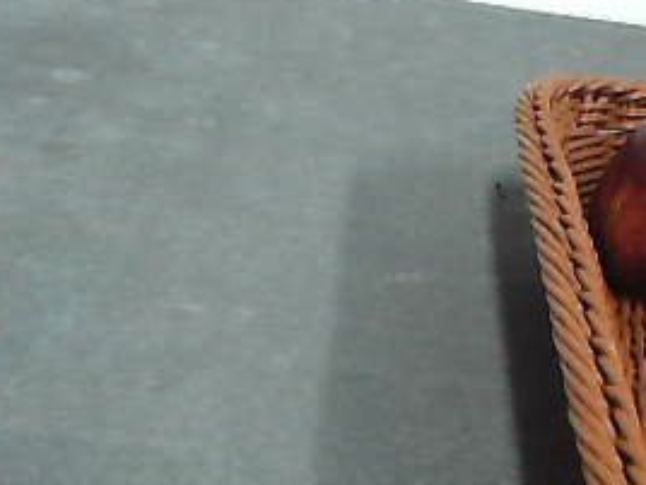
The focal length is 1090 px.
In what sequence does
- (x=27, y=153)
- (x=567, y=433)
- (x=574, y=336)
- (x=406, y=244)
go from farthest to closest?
(x=27, y=153) → (x=406, y=244) → (x=567, y=433) → (x=574, y=336)

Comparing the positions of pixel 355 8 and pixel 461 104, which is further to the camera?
pixel 355 8

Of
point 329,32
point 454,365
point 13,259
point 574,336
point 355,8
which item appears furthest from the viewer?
point 355,8

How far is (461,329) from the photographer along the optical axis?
38.1cm

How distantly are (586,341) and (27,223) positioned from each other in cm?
22.7

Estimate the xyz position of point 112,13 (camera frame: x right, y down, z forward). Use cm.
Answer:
(-11.7, -12.7, 62.9)

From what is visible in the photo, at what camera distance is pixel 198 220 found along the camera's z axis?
1.408 feet

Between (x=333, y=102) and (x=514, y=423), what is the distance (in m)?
0.256

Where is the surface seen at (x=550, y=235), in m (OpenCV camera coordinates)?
(0.068, -0.002, 0.325)

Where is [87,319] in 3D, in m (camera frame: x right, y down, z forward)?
(-0.077, 0.026, 0.363)

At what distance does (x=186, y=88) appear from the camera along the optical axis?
547mm

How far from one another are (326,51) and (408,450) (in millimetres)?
339

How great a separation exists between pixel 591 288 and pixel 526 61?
365mm

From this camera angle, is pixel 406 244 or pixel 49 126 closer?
pixel 406 244

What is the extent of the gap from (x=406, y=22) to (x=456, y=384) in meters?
0.370

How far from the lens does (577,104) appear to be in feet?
1.416

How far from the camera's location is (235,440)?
317 mm

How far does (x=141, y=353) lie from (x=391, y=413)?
0.082 m

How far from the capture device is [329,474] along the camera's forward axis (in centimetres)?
30.8

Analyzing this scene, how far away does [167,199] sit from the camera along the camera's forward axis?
0.442m

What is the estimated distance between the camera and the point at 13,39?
0.578m

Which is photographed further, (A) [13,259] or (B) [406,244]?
(B) [406,244]

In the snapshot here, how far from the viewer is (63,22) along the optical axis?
23.95 inches
